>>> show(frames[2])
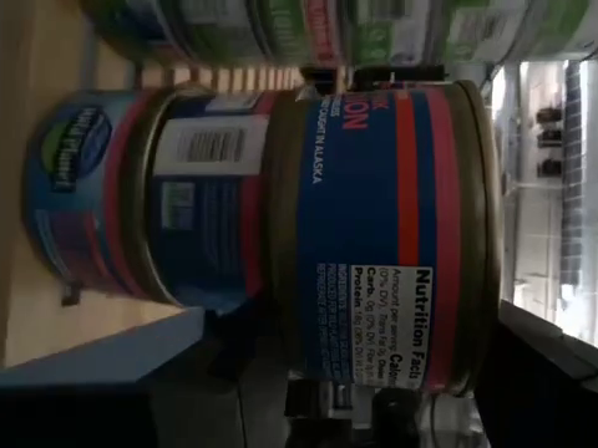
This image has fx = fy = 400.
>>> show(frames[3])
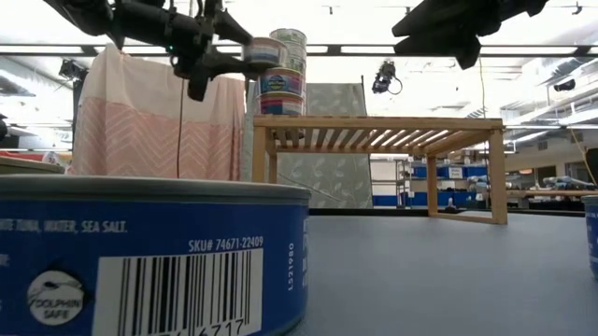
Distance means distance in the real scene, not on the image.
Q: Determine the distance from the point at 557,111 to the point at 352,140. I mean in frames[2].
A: 457.3 centimeters
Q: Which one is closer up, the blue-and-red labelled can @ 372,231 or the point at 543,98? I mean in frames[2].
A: The blue-and-red labelled can @ 372,231
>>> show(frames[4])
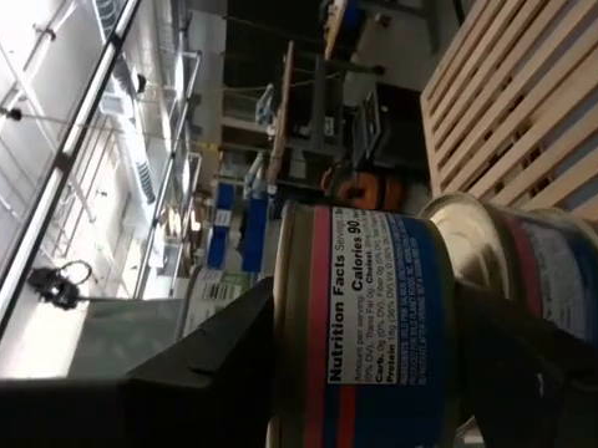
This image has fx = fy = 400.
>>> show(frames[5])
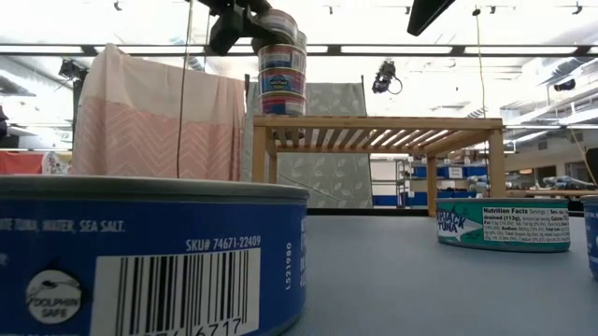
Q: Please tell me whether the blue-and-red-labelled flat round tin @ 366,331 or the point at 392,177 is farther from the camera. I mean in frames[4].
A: The point at 392,177
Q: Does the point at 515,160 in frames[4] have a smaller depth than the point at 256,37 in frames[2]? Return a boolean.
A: False
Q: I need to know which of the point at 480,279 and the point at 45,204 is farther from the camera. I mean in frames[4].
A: The point at 45,204
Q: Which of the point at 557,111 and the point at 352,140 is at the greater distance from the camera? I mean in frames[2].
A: The point at 557,111
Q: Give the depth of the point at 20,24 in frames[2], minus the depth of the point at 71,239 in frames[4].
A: -406.0 centimeters
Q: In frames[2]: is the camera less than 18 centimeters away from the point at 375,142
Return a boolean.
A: True
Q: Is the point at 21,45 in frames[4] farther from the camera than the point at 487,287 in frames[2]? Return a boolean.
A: True
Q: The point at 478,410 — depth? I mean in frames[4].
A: 8.5 centimeters
